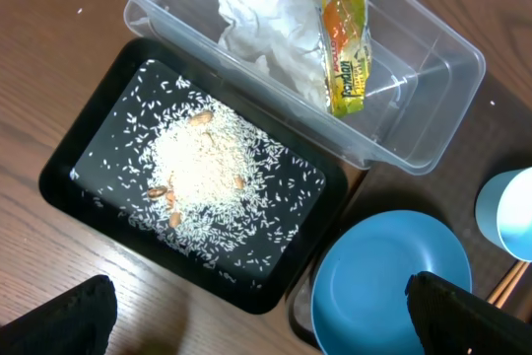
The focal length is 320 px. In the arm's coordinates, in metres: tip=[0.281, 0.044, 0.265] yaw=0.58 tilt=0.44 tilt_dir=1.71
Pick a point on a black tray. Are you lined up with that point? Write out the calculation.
Black tray: pixel (253, 299)
Where the gripper would land: (210, 194)
Gap right in the image ≈ 0.050 m
Gap up in the image ≈ -0.124 m
Image right, in the arm's axes = (cos(yaw), sin(yaw)) = (cos(0.58), sin(0.58)) = (0.836, 0.548)
Image up, in the arm's axes = (-sin(yaw), cos(yaw)) = (-0.548, 0.836)
Move = gap right · image right + gap up · image up = 0.050 · (0.836, 0.548) + (-0.124) · (-0.548, 0.836) = (0.110, -0.076) m
Target = tip + move = (0.281, 0.044) + (0.110, -0.076) = (0.391, -0.032) m
Length of the move = √(0.110² + (-0.076)²) = 0.134 m
Lined up (within 0.02 m)? 0.134 ≥ 0.02, so no
